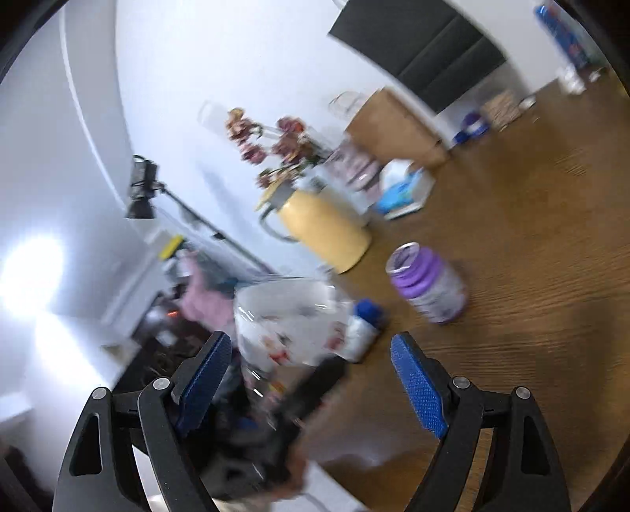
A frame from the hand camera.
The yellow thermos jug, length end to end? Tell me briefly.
About 31.3cm.

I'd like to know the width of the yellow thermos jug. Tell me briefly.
Looks like 13.0cm.

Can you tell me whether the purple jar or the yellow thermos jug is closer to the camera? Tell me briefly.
The purple jar, it seems.

